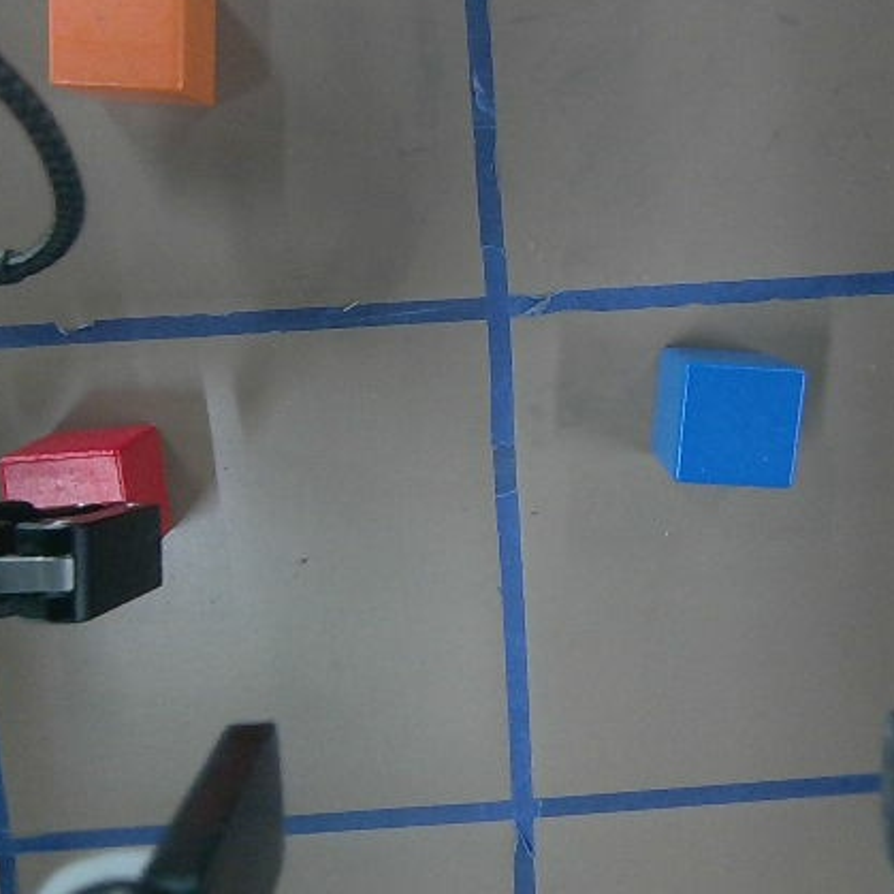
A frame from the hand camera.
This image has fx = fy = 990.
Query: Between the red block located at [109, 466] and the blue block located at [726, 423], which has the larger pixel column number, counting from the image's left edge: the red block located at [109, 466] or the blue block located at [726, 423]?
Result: The blue block
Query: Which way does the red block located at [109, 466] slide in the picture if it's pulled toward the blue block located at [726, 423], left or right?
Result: Right
